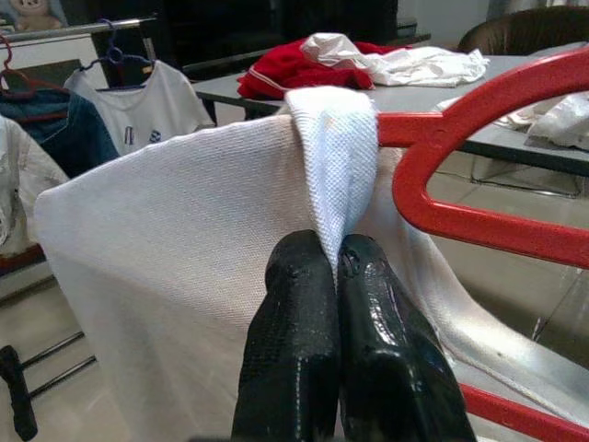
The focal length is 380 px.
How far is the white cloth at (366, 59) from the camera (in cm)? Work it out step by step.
Physical span ≈ 38.8 cm
Opposite edges: (304, 52), (483, 73)
Span in the image = √((483 - 304)² + (73 - 52)²) = 180 px
Distance = focal length × physical span / span in the image = 380 × 38.8 / 180 = 81.9 cm
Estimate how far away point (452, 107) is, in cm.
10.0
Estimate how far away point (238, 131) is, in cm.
10.2
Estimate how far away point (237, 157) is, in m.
0.104
